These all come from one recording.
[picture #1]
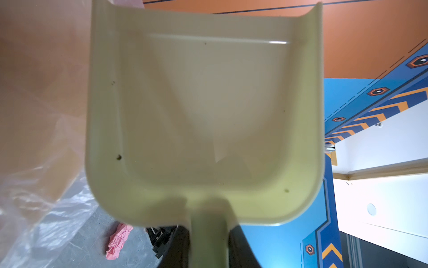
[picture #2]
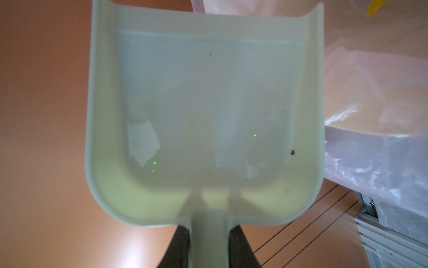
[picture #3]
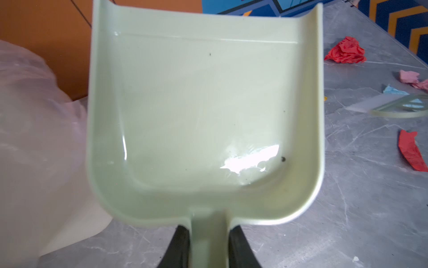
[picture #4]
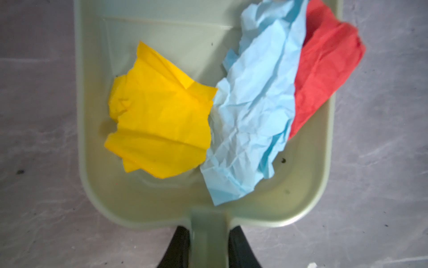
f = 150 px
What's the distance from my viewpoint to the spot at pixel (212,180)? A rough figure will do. Approximately 82 mm.
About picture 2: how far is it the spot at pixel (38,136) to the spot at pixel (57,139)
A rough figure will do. Approximately 26 mm.
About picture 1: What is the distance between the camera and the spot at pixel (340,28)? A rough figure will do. Approximately 346 mm.
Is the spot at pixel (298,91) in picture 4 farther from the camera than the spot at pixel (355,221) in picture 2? No.
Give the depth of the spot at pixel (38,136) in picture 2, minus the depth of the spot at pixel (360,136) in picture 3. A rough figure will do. -106 mm.
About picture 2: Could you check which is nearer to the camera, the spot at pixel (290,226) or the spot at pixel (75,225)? The spot at pixel (75,225).
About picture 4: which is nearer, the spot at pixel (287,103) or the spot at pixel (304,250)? The spot at pixel (287,103).
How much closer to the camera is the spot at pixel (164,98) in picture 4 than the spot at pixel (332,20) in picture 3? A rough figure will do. 436 mm.
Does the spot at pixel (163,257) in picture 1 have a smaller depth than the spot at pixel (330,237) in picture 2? Yes.
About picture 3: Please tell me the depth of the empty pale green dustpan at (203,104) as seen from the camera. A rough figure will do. Approximately 108 mm.
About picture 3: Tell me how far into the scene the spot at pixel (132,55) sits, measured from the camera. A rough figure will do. Approximately 105 mm.
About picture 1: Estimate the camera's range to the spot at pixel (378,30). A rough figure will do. Approximately 337 mm.
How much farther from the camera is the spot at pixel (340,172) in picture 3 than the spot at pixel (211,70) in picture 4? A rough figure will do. 248 mm.
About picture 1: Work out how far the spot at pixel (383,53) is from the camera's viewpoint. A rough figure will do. Approximately 380 mm.
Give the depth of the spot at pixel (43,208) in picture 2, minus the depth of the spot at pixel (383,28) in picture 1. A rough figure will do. -73 mm.
